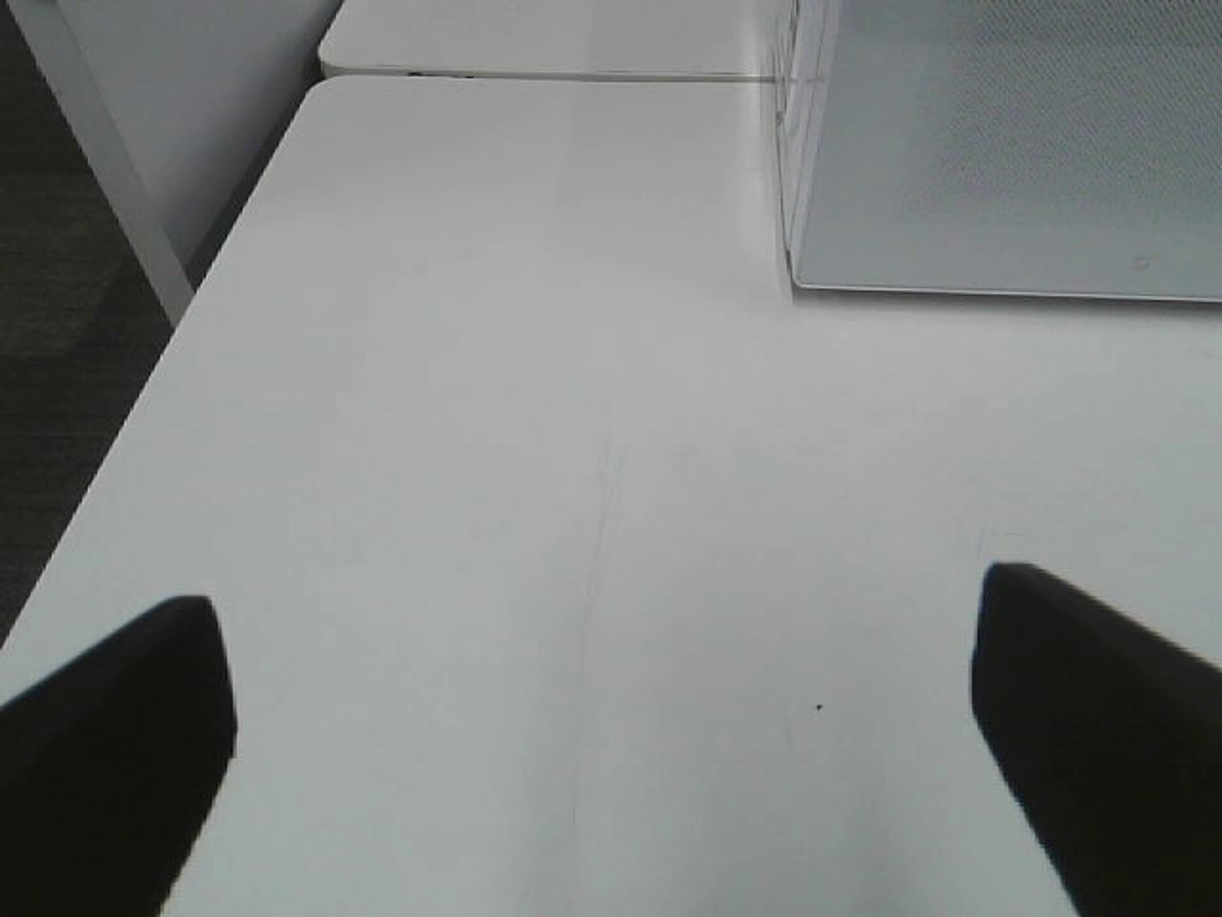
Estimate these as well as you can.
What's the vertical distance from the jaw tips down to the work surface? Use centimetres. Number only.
24.9
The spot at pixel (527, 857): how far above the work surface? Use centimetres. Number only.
0.0
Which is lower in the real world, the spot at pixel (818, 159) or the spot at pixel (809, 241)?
spot at pixel (809, 241)
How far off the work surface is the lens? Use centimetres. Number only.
36.0
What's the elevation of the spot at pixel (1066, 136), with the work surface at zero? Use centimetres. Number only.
11.0
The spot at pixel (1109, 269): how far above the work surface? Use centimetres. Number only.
3.1
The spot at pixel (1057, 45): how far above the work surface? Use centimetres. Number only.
15.4
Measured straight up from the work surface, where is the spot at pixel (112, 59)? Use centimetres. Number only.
10.4
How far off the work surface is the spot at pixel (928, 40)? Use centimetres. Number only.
15.7
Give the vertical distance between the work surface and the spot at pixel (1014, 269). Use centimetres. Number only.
3.0
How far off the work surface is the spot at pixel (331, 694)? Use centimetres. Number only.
0.0
